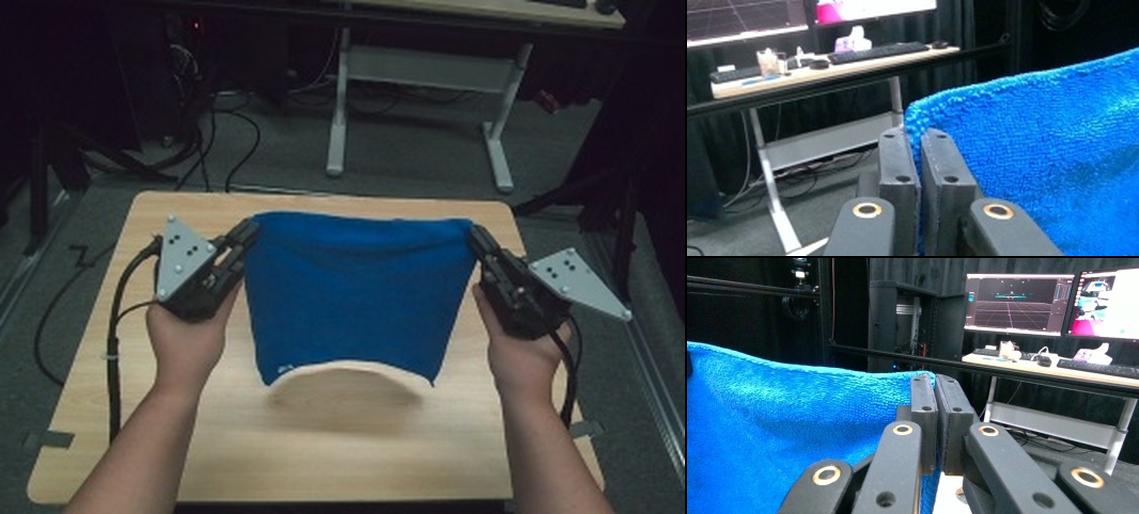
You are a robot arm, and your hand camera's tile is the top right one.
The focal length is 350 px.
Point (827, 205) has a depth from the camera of 1761 millimetres.
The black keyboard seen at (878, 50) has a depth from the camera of 1543 millimetres.
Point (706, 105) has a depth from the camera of 919 millimetres.
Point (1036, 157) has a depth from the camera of 173 millimetres.
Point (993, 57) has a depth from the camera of 1572 millimetres.
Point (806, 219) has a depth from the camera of 1649 millimetres.
